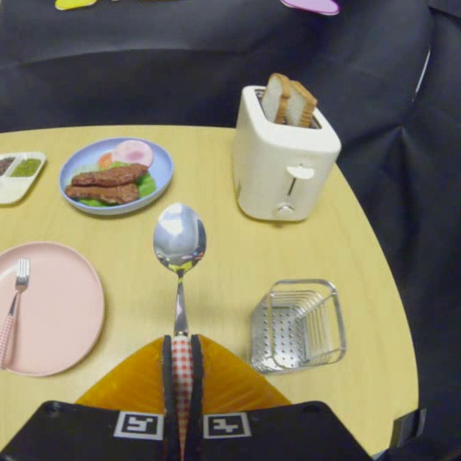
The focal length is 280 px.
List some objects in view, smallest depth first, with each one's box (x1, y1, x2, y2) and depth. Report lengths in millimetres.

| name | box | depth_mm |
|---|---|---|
| metal wire basket | [250, 279, 346, 374] | 297 |
| white toaster | [233, 86, 341, 221] | 350 |
| bread slice | [261, 73, 317, 127] | 351 |
| grilled meat | [65, 183, 139, 205] | 409 |
| grilled meat | [71, 163, 147, 187] | 431 |
| blue plate | [59, 137, 174, 216] | 493 |

